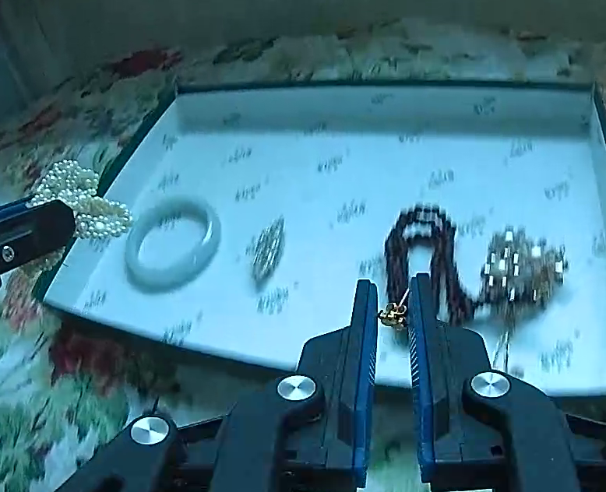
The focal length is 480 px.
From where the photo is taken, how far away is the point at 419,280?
4.60 inches

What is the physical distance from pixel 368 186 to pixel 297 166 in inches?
2.23

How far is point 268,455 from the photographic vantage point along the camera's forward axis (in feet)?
0.225

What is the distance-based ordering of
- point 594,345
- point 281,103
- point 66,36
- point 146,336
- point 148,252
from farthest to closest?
point 66,36
point 281,103
point 148,252
point 146,336
point 594,345

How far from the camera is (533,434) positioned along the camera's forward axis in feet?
0.211

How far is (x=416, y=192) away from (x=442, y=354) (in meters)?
0.208

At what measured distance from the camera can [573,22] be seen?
433 millimetres

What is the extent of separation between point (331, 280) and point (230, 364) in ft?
0.249

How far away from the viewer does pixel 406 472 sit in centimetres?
19.1

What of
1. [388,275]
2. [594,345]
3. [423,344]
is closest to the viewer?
[423,344]

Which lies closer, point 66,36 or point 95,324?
point 95,324

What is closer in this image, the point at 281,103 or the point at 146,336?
the point at 146,336

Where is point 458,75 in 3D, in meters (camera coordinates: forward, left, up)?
(0.358, -0.125, 0.139)

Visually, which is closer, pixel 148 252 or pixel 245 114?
pixel 148 252

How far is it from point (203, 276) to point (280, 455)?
224 millimetres

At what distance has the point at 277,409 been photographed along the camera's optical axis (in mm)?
79

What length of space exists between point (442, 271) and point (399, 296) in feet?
0.084

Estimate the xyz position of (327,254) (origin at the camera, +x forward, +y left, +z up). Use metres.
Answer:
(0.275, -0.014, -0.005)

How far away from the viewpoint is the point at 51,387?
265 millimetres

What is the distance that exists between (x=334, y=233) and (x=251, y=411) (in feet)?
0.690

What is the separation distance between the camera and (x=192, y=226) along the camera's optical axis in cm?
31.9

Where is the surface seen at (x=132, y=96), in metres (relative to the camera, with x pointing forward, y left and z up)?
(0.511, 0.204, 0.163)

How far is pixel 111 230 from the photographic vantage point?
0.651 feet
